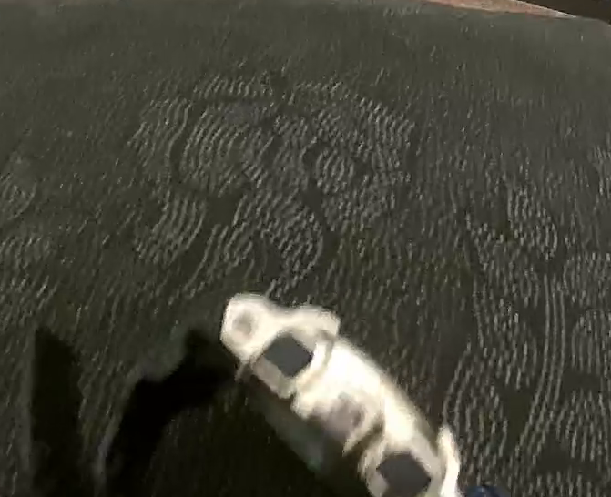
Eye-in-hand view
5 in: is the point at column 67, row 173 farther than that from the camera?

yep

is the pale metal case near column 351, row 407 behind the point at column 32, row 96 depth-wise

nope

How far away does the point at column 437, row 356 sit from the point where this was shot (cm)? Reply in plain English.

The estimated depth of the point at column 437, row 356 from the camera is 13 cm.

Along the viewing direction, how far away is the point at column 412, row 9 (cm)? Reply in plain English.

In camera coordinates, the point at column 412, row 9 has a depth of 25 cm.

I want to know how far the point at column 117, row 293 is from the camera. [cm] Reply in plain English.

From the lens, the point at column 117, row 293 is about 14 cm away.

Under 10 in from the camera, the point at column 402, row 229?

yep

